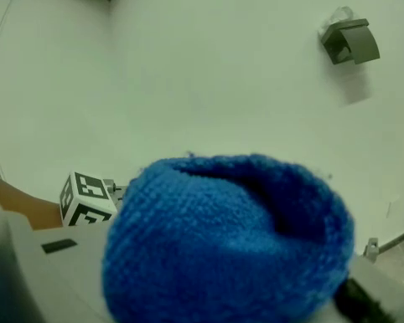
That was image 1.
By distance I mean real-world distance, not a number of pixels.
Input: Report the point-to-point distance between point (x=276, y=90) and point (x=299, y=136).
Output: That's roughly 6.6 in.
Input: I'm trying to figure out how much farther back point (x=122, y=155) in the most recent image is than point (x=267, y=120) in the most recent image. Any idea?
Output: by 9.4 in
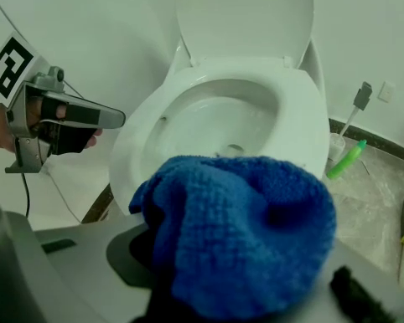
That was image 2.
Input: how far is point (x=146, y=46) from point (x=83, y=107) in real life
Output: 28.4 in or so.
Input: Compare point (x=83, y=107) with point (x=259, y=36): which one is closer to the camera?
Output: Should be point (x=83, y=107).
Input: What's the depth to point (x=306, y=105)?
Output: The depth is 6.1 in.
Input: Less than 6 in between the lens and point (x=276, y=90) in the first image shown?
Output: No.
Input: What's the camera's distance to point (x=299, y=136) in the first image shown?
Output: About 14.0 in.
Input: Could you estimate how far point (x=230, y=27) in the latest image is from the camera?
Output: 8.8 in or so.
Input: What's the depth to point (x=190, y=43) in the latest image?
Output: Around 11.3 in.
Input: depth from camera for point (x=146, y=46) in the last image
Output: Point (x=146, y=46) in the last image sits about 19.4 in away.
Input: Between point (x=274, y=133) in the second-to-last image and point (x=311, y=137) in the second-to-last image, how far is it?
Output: That's roughly 5.0 in.
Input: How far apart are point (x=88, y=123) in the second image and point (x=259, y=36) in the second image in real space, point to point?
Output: Around 15.7 in.
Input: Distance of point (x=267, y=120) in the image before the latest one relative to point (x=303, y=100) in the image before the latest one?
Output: Around 5.5 in, point to point.
